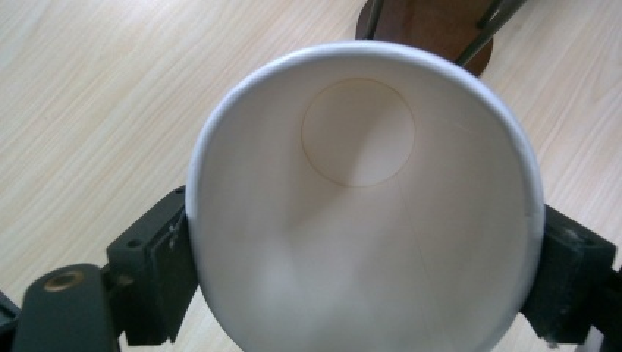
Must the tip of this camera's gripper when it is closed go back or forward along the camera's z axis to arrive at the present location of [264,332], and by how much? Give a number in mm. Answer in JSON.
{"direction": "back", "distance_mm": 30}

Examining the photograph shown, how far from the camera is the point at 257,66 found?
25.9 centimetres

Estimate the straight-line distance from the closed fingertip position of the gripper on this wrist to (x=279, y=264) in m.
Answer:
0.03

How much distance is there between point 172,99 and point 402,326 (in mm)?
241

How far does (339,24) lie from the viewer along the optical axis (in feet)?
0.87

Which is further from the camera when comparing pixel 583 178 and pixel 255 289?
pixel 583 178

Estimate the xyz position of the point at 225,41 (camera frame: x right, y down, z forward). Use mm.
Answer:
(-72, -112, 264)

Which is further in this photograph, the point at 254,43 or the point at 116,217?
the point at 254,43

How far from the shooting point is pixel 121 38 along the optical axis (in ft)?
0.88

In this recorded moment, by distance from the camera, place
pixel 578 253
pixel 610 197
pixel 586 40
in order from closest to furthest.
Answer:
1. pixel 578 253
2. pixel 610 197
3. pixel 586 40

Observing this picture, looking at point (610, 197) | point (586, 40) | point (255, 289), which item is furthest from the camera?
point (586, 40)

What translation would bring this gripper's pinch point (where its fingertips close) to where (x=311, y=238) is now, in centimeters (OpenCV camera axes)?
(-0.9, 1.6, 0.6)

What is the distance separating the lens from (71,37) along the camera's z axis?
10.56 inches

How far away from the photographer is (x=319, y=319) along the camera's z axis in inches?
3.63

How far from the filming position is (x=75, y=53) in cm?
26.6

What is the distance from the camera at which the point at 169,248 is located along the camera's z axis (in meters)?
0.07

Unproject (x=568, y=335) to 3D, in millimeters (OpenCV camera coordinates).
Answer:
(54, 34, 67)

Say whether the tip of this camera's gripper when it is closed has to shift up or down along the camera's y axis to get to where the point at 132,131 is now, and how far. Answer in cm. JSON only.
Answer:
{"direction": "up", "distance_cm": 4.3}

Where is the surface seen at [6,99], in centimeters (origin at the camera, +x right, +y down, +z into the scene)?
(-24.9, -6.3, 25.9)

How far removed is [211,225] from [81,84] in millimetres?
258

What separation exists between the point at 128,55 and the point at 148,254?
263 millimetres

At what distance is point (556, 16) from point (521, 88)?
0.240ft

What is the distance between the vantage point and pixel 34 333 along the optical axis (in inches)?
1.90

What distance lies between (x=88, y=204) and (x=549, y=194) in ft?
1.14

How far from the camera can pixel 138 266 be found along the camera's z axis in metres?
0.06

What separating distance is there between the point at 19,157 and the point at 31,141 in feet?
0.05

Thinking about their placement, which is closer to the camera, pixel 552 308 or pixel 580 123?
pixel 552 308
